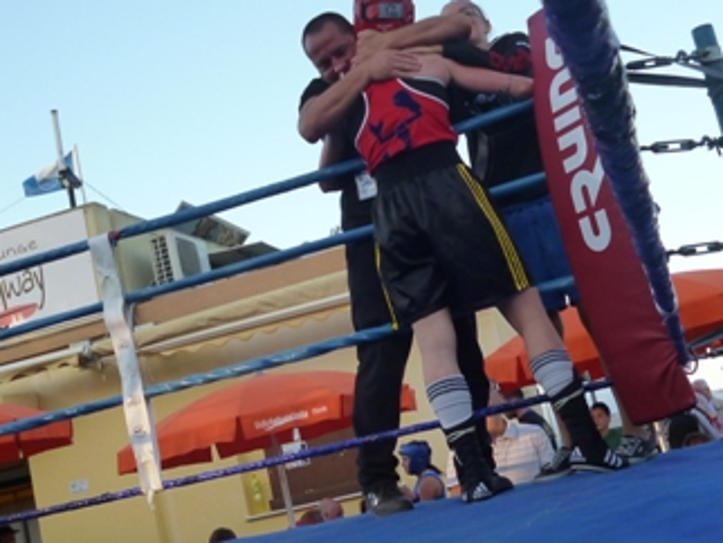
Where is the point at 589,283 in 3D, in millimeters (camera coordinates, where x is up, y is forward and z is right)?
(-29, 2702, 534)

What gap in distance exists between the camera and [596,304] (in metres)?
2.70

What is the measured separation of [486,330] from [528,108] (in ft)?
28.7

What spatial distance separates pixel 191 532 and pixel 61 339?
285cm

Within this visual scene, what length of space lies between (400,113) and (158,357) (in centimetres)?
1055

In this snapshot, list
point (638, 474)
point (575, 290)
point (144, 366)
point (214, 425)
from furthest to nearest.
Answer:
1. point (144, 366)
2. point (214, 425)
3. point (575, 290)
4. point (638, 474)

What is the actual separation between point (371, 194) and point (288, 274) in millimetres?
9962

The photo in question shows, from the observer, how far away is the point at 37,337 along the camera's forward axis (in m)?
13.4

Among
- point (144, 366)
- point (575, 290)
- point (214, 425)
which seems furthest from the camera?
point (144, 366)

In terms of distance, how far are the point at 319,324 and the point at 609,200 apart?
9757mm

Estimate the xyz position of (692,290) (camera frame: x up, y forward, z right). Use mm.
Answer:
(-126, 7591, 2178)

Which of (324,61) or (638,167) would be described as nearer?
(638,167)

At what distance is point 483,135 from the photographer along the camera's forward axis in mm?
3369

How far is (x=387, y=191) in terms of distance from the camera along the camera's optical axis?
2.81m

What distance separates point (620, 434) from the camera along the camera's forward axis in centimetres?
459

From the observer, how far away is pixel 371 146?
2860 mm

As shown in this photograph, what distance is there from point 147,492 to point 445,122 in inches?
51.7

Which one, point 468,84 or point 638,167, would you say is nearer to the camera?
point 638,167

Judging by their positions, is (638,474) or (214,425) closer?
(638,474)

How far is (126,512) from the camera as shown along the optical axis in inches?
496

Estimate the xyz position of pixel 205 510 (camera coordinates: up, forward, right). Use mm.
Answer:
(-2536, 12137, -1654)

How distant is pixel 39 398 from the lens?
13356mm

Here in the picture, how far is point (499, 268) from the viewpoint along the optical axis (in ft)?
9.00
